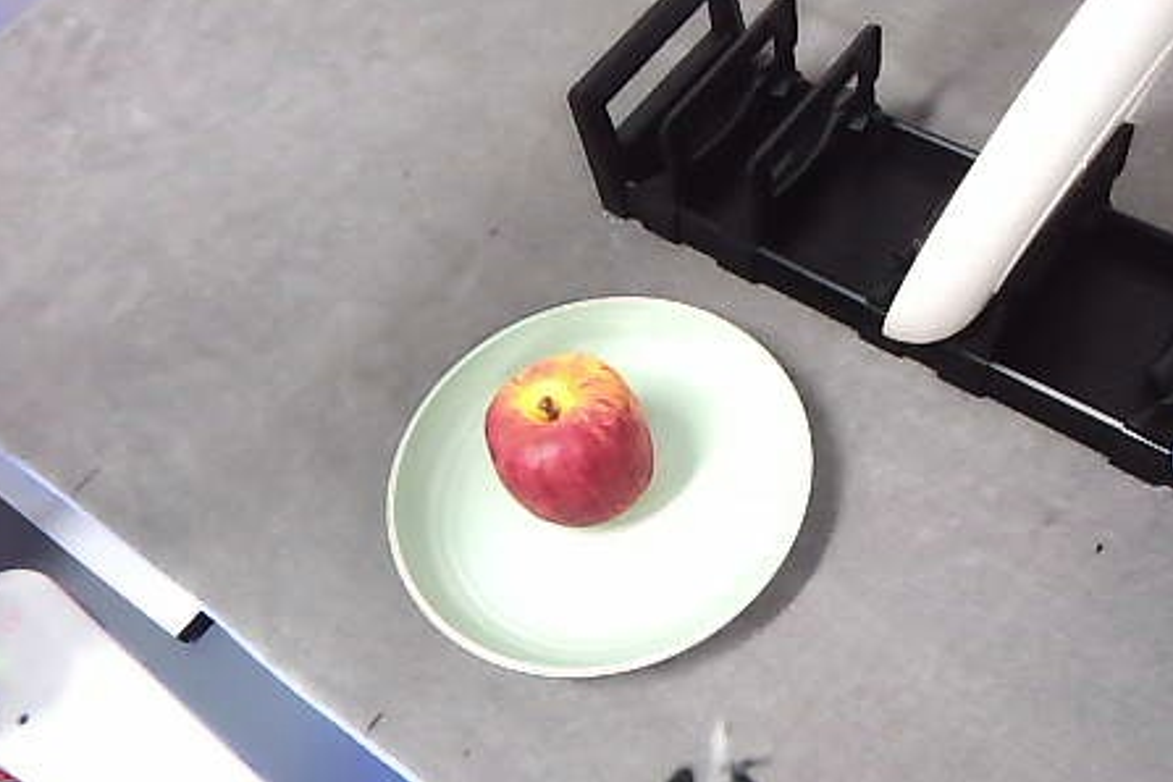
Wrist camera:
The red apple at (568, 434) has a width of 6.9 cm.
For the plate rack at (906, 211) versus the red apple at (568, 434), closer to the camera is the red apple.
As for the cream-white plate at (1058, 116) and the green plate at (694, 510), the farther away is the green plate.
